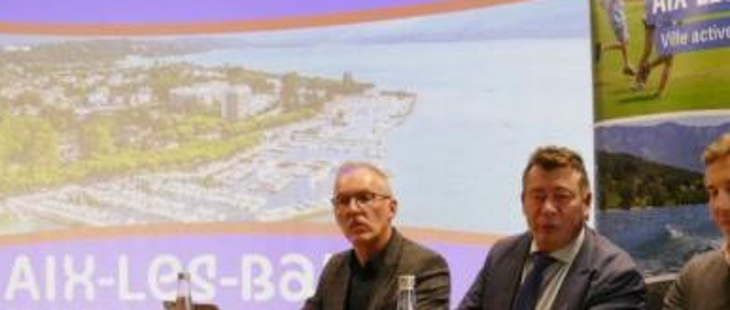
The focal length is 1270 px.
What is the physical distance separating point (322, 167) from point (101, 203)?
110 cm

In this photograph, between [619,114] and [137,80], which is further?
[137,80]

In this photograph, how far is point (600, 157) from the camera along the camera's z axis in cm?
406

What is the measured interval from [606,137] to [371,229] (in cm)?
98

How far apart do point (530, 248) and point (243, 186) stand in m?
2.88

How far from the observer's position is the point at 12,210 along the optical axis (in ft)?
20.2

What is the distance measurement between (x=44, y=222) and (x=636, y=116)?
324 cm

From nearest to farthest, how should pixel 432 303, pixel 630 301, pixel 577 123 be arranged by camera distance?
pixel 630 301 → pixel 432 303 → pixel 577 123

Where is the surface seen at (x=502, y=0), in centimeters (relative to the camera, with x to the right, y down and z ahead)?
(60, -67, 554)

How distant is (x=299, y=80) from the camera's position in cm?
584

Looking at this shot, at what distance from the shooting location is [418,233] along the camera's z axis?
18.4 ft

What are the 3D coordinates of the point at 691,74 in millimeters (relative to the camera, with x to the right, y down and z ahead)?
(981, -242, 3774)

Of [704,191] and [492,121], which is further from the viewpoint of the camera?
[492,121]

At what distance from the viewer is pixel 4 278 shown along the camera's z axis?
6144 mm

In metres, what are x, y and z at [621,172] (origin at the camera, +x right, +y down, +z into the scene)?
(0.81, 0.06, 3.98)

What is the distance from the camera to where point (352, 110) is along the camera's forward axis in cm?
576

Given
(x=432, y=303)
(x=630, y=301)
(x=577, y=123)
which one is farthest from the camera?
(x=577, y=123)

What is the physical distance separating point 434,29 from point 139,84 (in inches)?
56.8

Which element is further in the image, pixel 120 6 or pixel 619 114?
pixel 120 6

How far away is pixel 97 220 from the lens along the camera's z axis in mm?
6038

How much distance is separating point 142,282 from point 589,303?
3431 millimetres

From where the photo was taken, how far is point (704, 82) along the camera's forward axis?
3.73 m

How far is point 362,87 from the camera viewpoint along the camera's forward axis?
5756mm
